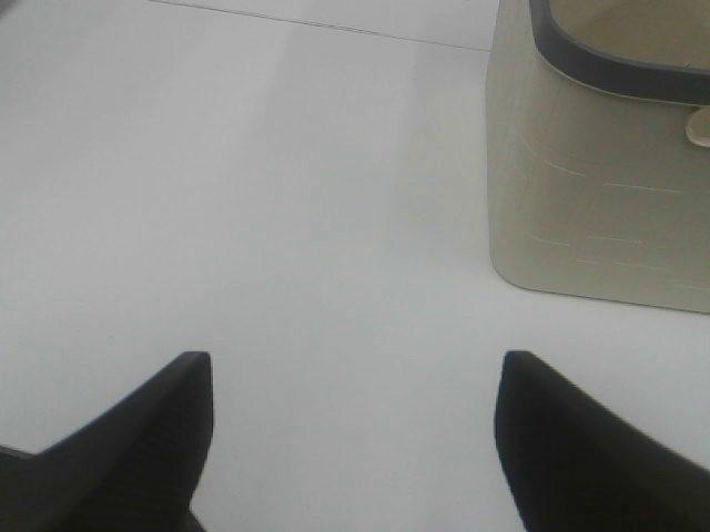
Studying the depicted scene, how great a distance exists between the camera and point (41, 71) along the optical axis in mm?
613

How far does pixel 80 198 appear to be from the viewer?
0.489m

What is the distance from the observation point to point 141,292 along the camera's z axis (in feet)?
1.404

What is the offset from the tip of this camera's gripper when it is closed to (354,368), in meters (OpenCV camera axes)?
(-0.001, 0.055, 0.271)

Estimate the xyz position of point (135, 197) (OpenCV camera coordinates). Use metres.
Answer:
(-0.194, -0.043, 0.492)

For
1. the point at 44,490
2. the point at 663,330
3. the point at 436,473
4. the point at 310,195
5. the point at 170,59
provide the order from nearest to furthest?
the point at 44,490, the point at 436,473, the point at 663,330, the point at 310,195, the point at 170,59

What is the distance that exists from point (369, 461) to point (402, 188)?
25.3 centimetres

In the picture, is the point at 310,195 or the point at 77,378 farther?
the point at 310,195

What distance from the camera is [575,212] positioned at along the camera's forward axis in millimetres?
362

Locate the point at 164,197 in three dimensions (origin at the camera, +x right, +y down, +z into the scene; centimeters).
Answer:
(-16.9, -4.4, 49.5)

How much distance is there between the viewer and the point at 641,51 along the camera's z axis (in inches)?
21.67

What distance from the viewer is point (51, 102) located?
22.74 inches

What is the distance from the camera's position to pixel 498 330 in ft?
1.367

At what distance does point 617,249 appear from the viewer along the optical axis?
1.258 ft

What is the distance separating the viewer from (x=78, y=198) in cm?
48.9

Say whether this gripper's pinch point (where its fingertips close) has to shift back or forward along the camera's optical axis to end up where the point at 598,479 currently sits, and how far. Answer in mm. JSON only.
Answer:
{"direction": "back", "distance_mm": 41}

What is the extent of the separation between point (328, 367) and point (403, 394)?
0.055 meters

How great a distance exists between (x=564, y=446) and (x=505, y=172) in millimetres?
346

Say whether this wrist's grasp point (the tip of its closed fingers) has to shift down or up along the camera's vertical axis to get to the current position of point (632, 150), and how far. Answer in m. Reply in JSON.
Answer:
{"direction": "up", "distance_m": 0.086}

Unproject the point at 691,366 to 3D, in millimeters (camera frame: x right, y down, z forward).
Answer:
(240, 85, 401)

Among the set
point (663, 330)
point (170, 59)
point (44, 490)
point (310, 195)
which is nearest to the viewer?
point (44, 490)

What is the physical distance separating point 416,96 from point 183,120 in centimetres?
24.9

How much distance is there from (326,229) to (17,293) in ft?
0.793

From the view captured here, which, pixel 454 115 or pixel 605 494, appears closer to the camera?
pixel 605 494

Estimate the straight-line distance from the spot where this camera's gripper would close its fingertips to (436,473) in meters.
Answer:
0.255

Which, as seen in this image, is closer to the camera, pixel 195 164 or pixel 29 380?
pixel 29 380

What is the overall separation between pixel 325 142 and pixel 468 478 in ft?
1.114
